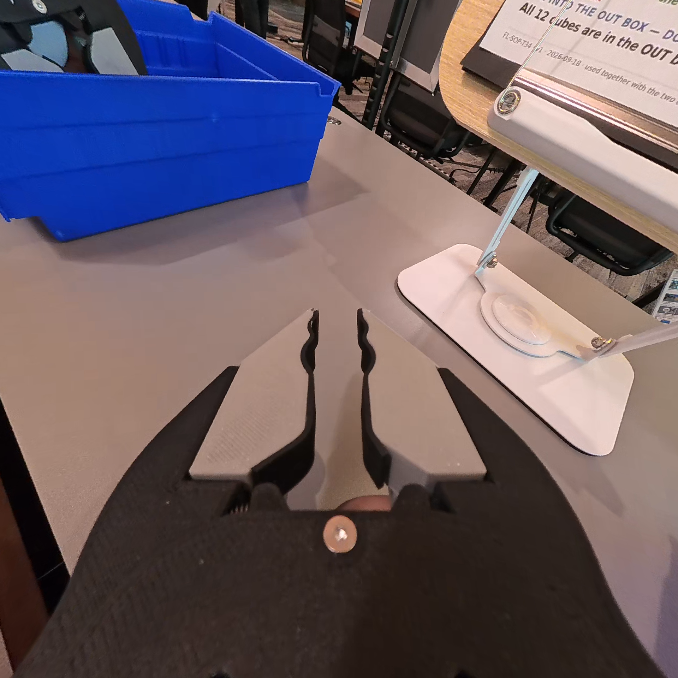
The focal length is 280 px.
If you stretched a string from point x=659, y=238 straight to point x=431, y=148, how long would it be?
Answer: 1937 mm
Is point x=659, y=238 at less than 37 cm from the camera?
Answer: yes
